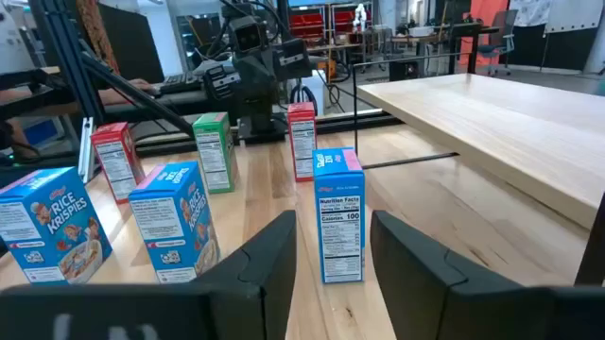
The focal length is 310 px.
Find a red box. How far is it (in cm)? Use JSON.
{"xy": [112, 140], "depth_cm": 48.0}
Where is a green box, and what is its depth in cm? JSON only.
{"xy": [211, 127], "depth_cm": 47.5}
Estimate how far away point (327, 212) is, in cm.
27.8
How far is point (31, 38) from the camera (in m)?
2.366
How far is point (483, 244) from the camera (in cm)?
33.5
